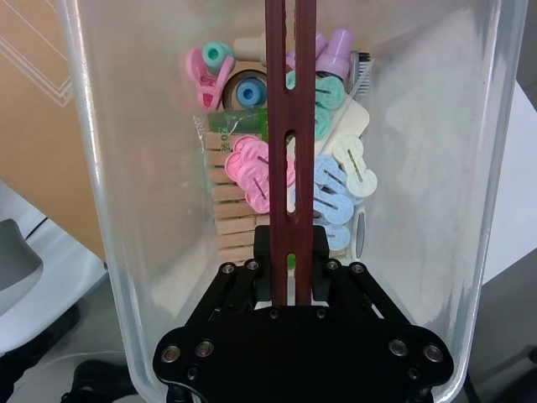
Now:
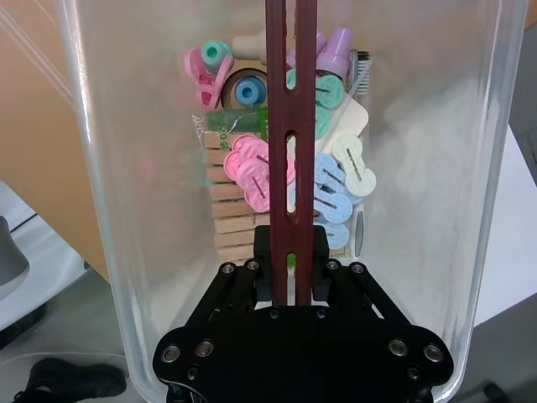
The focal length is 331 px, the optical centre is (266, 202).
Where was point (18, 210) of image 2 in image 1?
[30, 216]
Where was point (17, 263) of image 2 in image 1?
[29, 262]
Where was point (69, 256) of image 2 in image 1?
[87, 258]
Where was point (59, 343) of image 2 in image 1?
[96, 345]
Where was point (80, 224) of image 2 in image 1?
[79, 218]
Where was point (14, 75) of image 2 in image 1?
out of view
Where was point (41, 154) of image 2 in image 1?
[32, 153]
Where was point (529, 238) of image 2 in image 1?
out of view
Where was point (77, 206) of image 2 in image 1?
[74, 200]
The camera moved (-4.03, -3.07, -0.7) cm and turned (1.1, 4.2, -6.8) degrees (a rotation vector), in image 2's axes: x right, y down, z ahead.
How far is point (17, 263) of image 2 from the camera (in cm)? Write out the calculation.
Match in image 1: (29, 262)
Lens distortion: small
Without the rotation = (29, 262) rotated by (-1.1, -4.2, 6.8) degrees = (-17, 241)
Disparity in x = -17 − 17 = -34 px
Pixels from centre = -17 − 266 = -283 px
Depth = (focal length × move right − pixels from centre × move ahead) ÷ disparity = (331 × (-4.03) − (-283) × (-0.7)) ÷ (-34) = (-1333.93 − 198.1) ÷ (-34) = -1532.03 ÷ (-34) = 45.1 cm
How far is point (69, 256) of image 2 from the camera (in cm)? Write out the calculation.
Match in image 1: (87, 258)
Lens distortion: small
Without the rotation = (87, 258) rotated by (-1.1, -4.2, 6.8) degrees = (48, 243)
Disparity in x = 48 − 69 = -21 px
Pixels from centre = 48 − 266 = -218 px
Depth = (focal length × move right − pixels from centre × move ahead) ÷ disparity = (331 × (-4.03) − (-218) × (-0.7)) ÷ (-21) = (-1333.93 − 152.6) ÷ (-21) = -1486.53 ÷ (-21) = 70.8 cm
